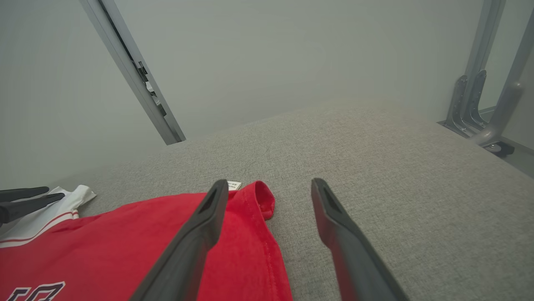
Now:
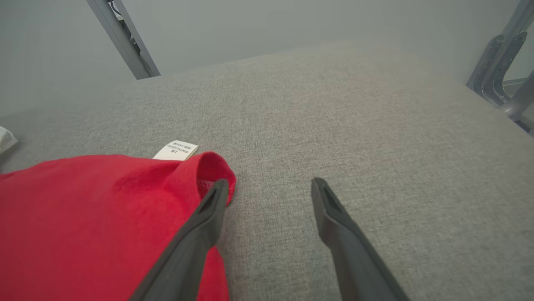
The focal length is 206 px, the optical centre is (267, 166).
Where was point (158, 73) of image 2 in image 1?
[184, 138]
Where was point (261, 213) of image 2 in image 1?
[295, 220]
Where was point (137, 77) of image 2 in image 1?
[167, 143]
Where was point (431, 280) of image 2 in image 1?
[418, 248]
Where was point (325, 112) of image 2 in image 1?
[327, 151]
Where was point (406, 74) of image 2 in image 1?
[383, 119]
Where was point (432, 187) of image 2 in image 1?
[410, 191]
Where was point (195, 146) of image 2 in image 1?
[239, 183]
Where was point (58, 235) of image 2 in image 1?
[152, 250]
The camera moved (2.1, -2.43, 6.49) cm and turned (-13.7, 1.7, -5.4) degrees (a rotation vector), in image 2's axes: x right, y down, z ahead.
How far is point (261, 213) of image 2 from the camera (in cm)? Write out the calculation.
Match in image 1: (295, 220)
Lens distortion: small
Without the rotation = (295, 220) rotated by (13.7, -1.7, 5.4) degrees = (285, 172)
Disparity in y = 172 − 213 = -41 px
Pixels from centre = 172 − 166 = 6 px
Depth = (focal length × move down − pixels from centre × move ahead) / disparity = (206 × (-2.43) − 6 × 6.49) / (-41) = (-500.58 − 38.94) / (-41) = -539.52 / (-41) = 13.2 cm
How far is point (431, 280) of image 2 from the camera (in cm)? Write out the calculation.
Match in image 1: (418, 248)
Lens distortion: too large to triangulate
Depth ≈ 10.1 cm
